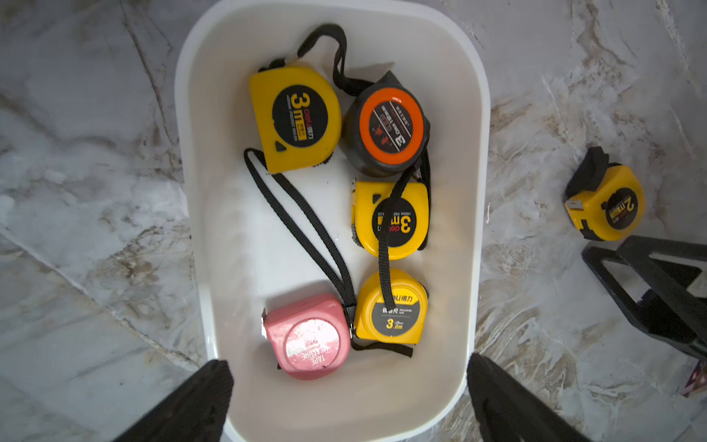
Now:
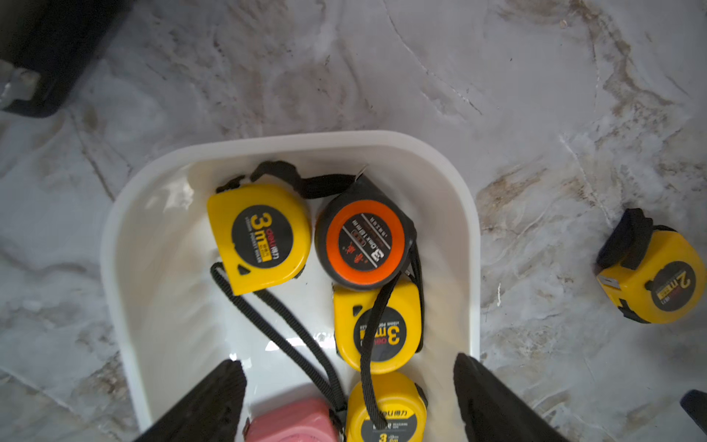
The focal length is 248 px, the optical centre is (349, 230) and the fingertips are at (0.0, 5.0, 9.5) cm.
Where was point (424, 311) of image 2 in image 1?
[430, 209]
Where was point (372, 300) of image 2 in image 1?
[390, 189]
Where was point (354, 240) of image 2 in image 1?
[382, 124]
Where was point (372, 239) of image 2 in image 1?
[397, 126]
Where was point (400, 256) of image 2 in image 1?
[419, 144]
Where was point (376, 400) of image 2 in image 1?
[390, 280]
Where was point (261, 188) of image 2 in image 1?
[303, 71]
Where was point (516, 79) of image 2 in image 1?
[512, 21]
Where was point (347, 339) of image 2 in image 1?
[366, 224]
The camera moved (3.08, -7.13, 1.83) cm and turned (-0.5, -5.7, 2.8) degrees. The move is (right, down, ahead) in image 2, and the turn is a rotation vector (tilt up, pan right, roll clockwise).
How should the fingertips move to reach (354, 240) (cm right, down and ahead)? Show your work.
In image 1: (382, 124)
Lens distortion: small
With the camera's turn undone = (382, 124) rotated by (0.5, 5.7, -2.8) degrees = (402, 117)
Parallax in y = 117 - 240 = -123 px
Pixels from centre = 117 - 230 = -113 px
Depth = (focal length * move down - pixels from centre * move ahead) / parallax = (248 * (-7.13) - (-113) * 1.83) / (-123) = (-1768.24 - (-206.79)) / (-123) = -1561.45 / (-123) = 12.7 cm
Right of the camera = (x - centre x) * depth / focal length = (354 - 349) * 12.7 / 248 = 0.3 cm
Down from the camera = (y - centre y) * depth / focal length = (240 - 230) * 12.7 / 248 = 0.5 cm
Offset = (right, down, depth) - fingertips = (0.3, 0.5, 12.7) - (0.0, 5.0, 9.5) = (0.3, -4.5, 3.2) cm
If I closed now, would that point be between the fingertips? no
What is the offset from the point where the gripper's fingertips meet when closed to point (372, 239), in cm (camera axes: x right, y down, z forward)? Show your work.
In image 1: (397, 126)
Lens distortion: small
With the camera's turn undone = (397, 126) rotated by (0.5, 5.7, -2.8) degrees = (418, 118)
Parallax in y = 118 - 239 = -121 px
Pixels from centre = 118 - 230 = -112 px
Depth = (focal length * move down - pixels from centre * move ahead) / parallax = (248 * (-7.13) - (-112) * 1.83) / (-121) = (-1768.24 - (-204.96)) / (-121) = -1563.28 / (-121) = 12.9 cm
Right of the camera = (x - centre x) * depth / focal length = (372 - 349) * 12.9 / 248 = 1.2 cm
Down from the camera = (y - centre y) * depth / focal length = (239 - 230) * 12.9 / 248 = 0.5 cm
Offset = (right, down, depth) - fingertips = (1.2, 0.5, 12.9) - (0.0, 5.0, 9.5) = (1.2, -4.5, 3.4) cm
If I closed now, would that point be between the fingertips? no
